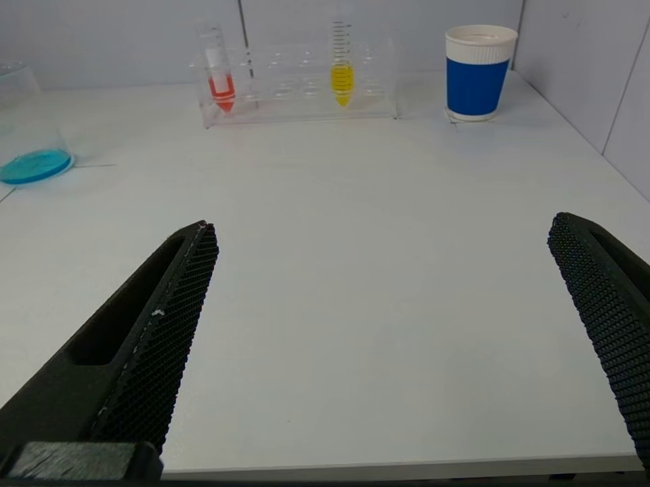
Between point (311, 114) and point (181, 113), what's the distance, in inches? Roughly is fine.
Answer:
Roughly 7 inches.
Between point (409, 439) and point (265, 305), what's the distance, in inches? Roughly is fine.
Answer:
Roughly 5 inches.
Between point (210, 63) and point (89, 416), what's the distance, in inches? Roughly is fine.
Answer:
Roughly 20 inches.
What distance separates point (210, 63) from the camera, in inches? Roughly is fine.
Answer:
Its depth is about 20 inches.
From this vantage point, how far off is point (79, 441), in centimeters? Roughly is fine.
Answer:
Close to 7 centimeters.
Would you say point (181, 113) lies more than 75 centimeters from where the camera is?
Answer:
no
